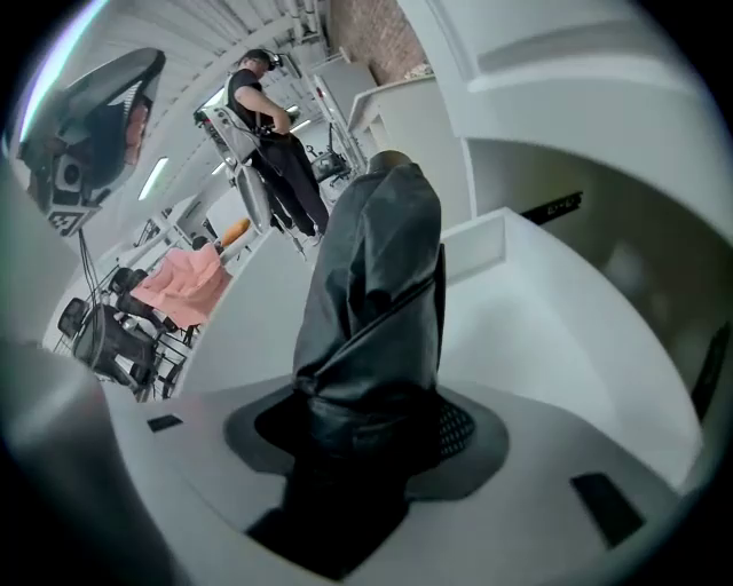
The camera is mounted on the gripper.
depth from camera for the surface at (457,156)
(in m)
Its depth is about 0.606 metres.
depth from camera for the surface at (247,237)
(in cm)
Its depth is about 127.4 centimetres.
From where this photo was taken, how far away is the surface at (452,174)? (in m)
Its depth is about 0.662 metres.
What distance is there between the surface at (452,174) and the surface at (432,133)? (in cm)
Around 20.9 centimetres, point to point.
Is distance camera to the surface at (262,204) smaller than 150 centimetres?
Yes.
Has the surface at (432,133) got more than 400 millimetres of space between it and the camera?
Yes.
